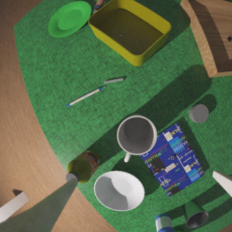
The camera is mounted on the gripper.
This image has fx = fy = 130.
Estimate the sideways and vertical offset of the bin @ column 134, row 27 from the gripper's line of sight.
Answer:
left: 6 mm / up: 313 mm
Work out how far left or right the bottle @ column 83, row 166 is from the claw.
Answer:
left: 125 mm
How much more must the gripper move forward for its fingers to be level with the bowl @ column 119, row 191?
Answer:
approx. 276 mm
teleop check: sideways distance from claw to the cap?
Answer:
right: 170 mm
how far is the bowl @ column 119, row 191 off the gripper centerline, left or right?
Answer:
left: 55 mm
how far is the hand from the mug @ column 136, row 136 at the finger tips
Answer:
approx. 278 mm
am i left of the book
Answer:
yep
